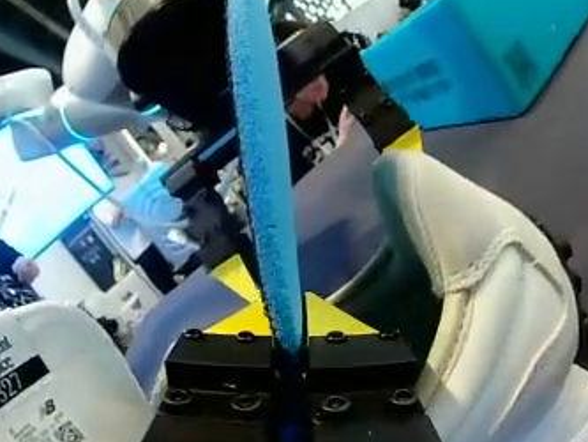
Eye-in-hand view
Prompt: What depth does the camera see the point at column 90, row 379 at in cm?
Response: 11.6 cm.

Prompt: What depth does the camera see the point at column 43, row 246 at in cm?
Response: 155.9 cm.

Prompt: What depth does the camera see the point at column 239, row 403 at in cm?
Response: 7.5 cm.

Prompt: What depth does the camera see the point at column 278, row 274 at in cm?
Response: 9.1 cm.

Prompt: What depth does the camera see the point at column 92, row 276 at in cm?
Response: 443.1 cm.

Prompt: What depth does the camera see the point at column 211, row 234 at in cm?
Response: 19.4 cm.

